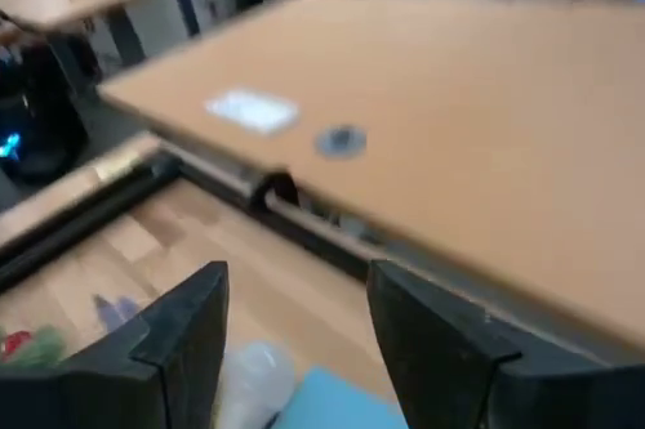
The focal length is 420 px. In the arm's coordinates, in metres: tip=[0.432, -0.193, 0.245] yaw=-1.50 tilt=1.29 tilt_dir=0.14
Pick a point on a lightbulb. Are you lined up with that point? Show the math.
Lightbulb: pixel (258, 367)
Where the gripper would land if it went straight down: below the image
Offset right in the image: about -0.074 m
Offset up in the image: about 0.139 m
Image right, in the arm's axes = (cos(yaw), sin(yaw)) = (cos(-1.50), sin(-1.50)) = (0.071, -0.997)
Image up, in the arm's axes = (-sin(yaw), cos(yaw)) = (0.997, 0.071)
Move = offset right * image right + offset up * image up = -0.074 * (0.071, -0.997) + 0.139 * (0.997, 0.071) = (0.133, 0.084) m
Target = tip + move = (0.432, -0.193) + (0.133, 0.084) = (0.565, -0.109) m
Distance to move = sqrt(0.133^2 + 0.084^2) = 0.157 m
Lined up (within 0.02 m)? 0.157 >= 0.02, so no
